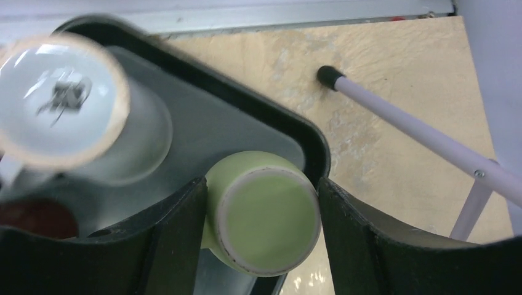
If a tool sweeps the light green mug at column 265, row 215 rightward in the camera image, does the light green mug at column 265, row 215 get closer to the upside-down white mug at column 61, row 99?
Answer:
no
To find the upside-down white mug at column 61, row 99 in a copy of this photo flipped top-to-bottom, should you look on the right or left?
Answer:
left
